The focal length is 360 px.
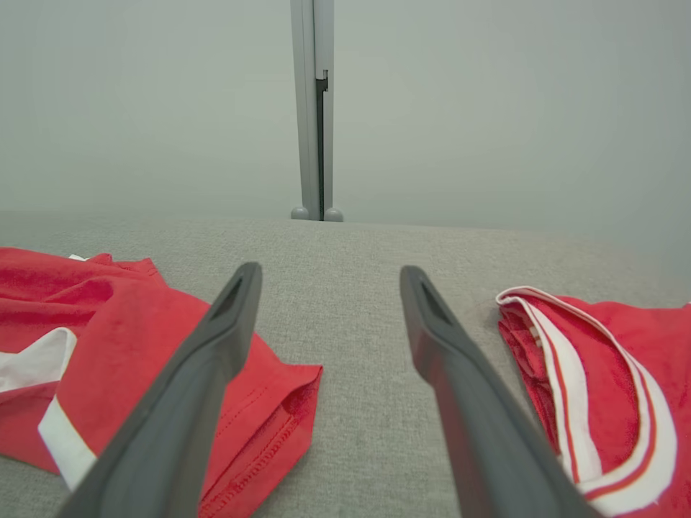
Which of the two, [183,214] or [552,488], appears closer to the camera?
[552,488]

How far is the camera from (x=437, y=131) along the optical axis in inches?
24.74

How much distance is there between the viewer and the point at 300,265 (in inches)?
13.55

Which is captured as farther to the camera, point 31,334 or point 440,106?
point 440,106

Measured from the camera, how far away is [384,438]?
200 mm

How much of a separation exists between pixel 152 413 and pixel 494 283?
0.32 m

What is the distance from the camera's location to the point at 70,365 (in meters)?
0.17

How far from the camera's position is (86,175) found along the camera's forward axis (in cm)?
74.9

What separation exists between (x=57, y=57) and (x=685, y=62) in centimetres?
108.0

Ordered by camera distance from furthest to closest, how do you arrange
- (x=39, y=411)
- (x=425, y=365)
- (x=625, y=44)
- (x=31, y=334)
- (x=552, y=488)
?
(x=625, y=44), (x=31, y=334), (x=39, y=411), (x=425, y=365), (x=552, y=488)

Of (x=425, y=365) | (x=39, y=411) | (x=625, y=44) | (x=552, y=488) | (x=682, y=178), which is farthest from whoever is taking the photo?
(x=682, y=178)

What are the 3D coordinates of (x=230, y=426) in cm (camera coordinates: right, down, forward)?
(-5.7, 8.3, 17.2)

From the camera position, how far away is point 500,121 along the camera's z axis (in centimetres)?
60.7

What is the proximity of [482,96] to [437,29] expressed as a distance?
0.13m

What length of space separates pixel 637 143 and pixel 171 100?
83.7 centimetres

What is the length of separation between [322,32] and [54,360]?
587 mm

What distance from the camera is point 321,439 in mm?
199

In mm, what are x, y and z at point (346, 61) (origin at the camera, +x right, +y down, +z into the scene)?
(2, -334, 585)

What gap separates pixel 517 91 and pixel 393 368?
0.55m

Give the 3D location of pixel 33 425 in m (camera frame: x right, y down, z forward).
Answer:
(-0.168, 0.090, 0.177)

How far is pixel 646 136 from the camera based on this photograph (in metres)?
0.59

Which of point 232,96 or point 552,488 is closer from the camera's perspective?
point 552,488

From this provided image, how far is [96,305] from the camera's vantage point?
23.5 centimetres
